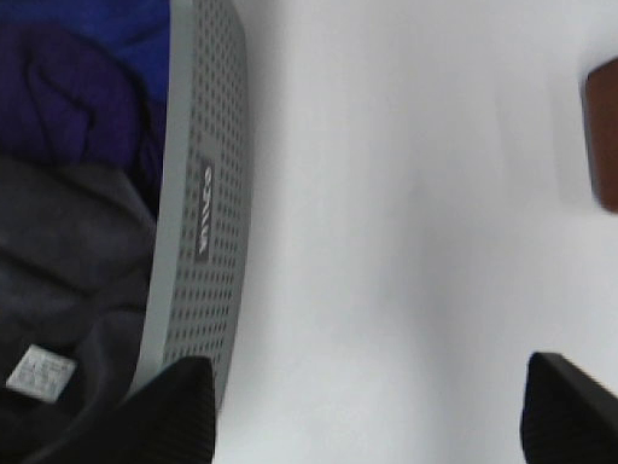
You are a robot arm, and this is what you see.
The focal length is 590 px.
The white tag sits 0.34 metres from the gripper's fingertips.
